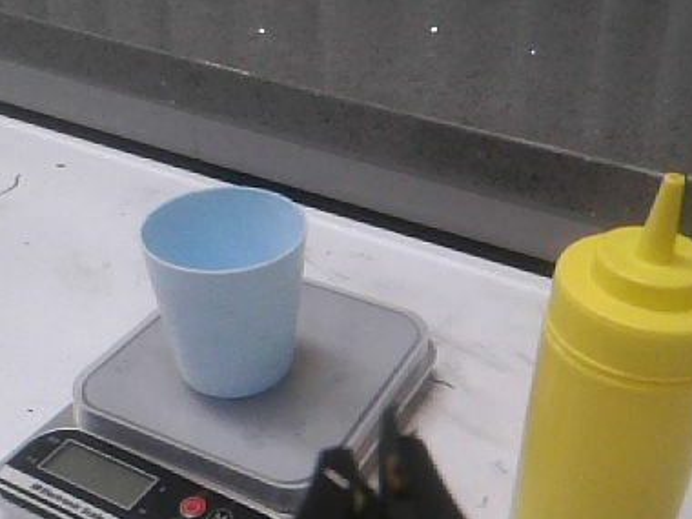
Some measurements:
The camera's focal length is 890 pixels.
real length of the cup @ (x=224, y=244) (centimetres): 10.0
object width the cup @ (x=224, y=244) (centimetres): 6.5
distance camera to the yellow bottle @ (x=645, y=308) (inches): 11.3
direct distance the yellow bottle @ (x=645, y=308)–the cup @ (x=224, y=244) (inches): 8.5
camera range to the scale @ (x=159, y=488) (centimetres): 40.4
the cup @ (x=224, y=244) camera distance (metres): 0.433
